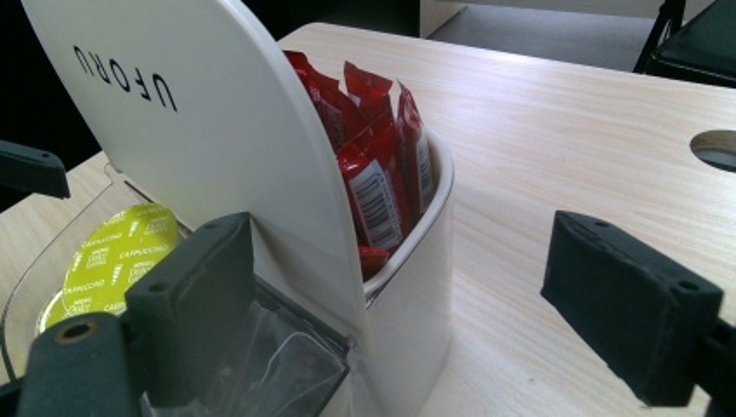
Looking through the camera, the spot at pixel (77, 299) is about 139 millimetres away.
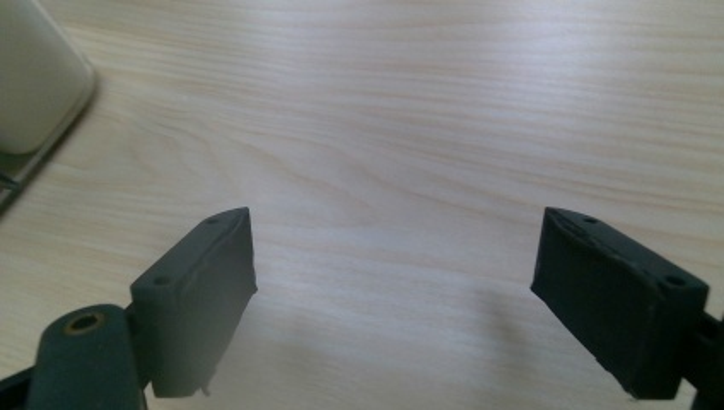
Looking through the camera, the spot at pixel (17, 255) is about 140 millimetres away.
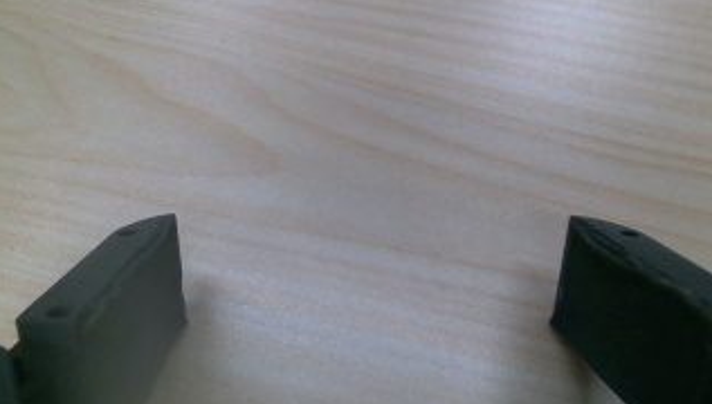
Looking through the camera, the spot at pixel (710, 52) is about 152 millimetres away.
